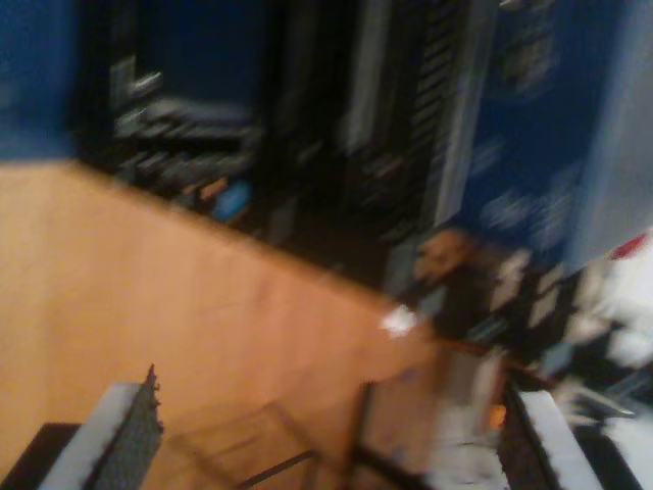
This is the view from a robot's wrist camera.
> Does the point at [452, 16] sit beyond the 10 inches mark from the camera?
No
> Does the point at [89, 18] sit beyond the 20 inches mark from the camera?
No
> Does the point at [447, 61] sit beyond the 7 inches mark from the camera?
Yes
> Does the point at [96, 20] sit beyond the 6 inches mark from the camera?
Yes
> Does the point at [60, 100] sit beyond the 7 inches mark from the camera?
Yes
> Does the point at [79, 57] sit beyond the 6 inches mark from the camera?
Yes
